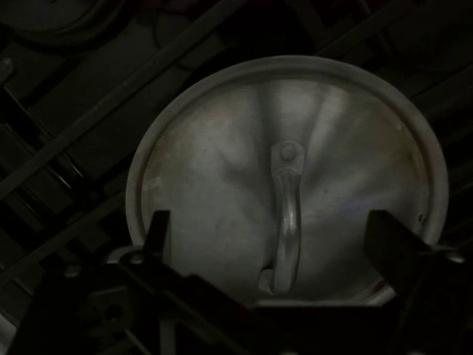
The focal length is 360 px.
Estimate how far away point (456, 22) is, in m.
0.186
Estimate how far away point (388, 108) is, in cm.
18.9
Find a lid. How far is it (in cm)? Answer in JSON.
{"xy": [291, 146], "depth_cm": 20.1}
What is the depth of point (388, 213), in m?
0.149
